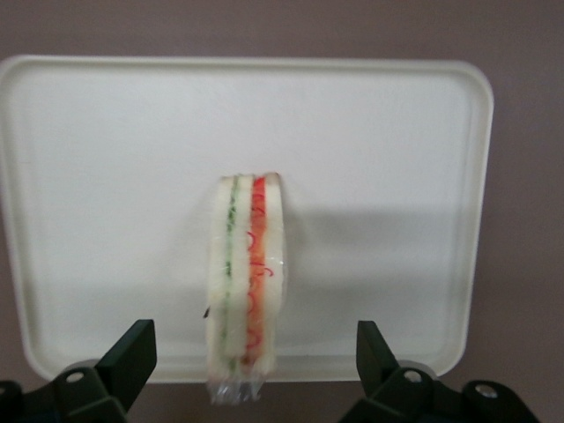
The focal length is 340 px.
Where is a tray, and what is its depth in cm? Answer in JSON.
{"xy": [106, 159], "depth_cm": 27.0}
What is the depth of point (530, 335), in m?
0.312
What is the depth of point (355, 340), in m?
0.307
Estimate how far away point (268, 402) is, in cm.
31.7
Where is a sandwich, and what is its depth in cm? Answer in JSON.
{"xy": [247, 280], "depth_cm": 21.9}
